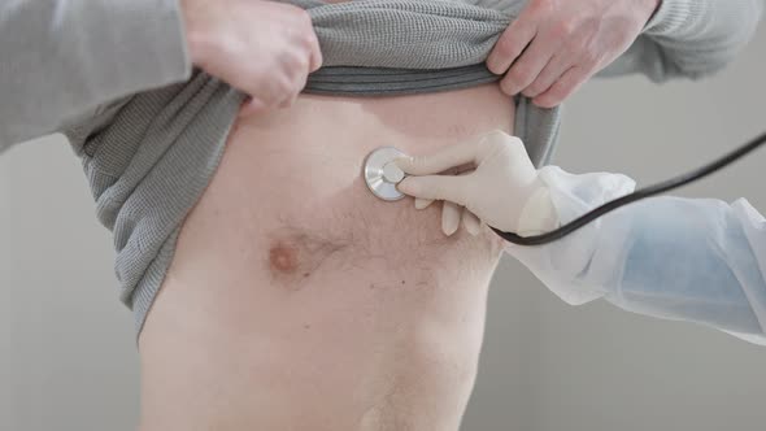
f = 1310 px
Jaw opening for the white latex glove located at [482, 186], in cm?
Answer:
8.6
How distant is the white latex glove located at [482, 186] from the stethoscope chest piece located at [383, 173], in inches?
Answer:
3.4
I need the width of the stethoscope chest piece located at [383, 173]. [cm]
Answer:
4.5
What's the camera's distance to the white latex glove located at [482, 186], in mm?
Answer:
1083
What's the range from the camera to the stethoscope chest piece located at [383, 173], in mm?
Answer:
1110
